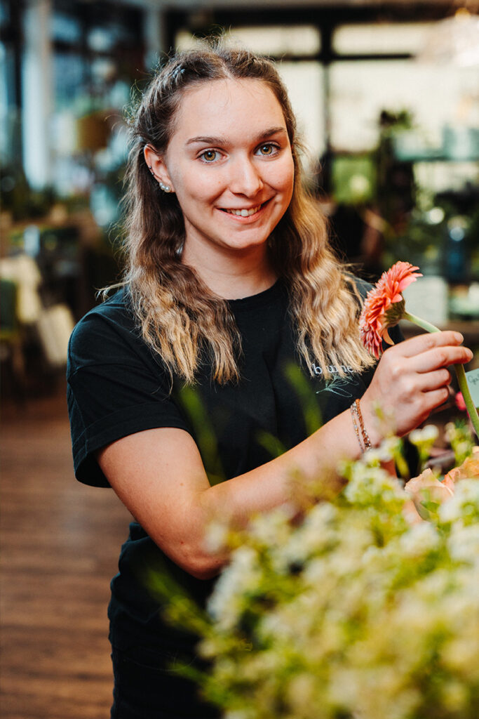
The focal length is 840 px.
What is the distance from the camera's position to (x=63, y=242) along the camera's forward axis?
749 cm

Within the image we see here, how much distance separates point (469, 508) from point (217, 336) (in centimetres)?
67

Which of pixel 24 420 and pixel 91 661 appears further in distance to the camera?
pixel 24 420

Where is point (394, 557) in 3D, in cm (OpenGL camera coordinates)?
(10, -13, -56)

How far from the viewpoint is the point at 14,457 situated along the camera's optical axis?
15.8ft

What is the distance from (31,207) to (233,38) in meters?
6.03

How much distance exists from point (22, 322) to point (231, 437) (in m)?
5.23

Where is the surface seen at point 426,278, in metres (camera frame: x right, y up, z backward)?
(0.88, 0.38, -3.95)

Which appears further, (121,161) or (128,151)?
(121,161)

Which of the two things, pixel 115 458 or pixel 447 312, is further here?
pixel 447 312

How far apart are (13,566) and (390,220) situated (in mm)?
2665

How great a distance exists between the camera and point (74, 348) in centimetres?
122

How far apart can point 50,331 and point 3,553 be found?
2.97m

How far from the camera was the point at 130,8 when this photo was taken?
446 inches

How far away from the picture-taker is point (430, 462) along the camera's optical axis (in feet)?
4.22

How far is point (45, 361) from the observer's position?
6492 mm

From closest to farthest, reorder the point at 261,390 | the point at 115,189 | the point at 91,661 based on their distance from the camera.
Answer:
the point at 261,390 < the point at 91,661 < the point at 115,189

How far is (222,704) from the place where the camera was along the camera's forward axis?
53 centimetres

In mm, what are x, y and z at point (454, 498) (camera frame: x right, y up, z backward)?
(171, -111, -666)

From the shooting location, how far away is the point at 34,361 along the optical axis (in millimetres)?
7082

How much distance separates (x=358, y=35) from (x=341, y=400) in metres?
11.4

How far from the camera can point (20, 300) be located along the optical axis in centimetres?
602

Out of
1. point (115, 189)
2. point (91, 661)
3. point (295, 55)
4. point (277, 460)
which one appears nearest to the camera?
point (277, 460)
